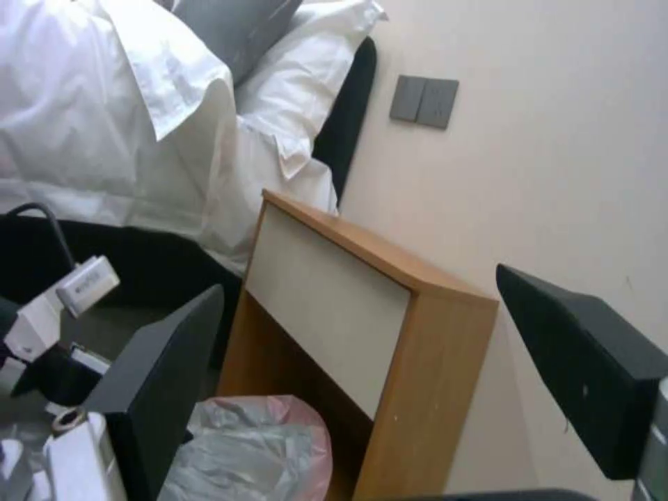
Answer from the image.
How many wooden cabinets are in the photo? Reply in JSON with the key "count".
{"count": 1}
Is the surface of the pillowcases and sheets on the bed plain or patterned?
The bedding looks plain, with folds and creases but no printed pattern.
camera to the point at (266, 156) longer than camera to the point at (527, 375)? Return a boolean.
true
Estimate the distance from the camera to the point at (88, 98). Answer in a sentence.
The point at (88, 98) sits 49.1 centimetres from the camera.
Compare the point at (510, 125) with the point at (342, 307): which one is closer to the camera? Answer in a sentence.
Of the point at (510, 125) and the point at (342, 307), the lower depth value goes to the point at (342, 307).
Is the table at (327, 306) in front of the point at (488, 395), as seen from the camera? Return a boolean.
true
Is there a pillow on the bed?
Yes, there is a pillow on the bed.
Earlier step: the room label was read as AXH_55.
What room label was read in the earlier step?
The room label read earlier was AXH_55.
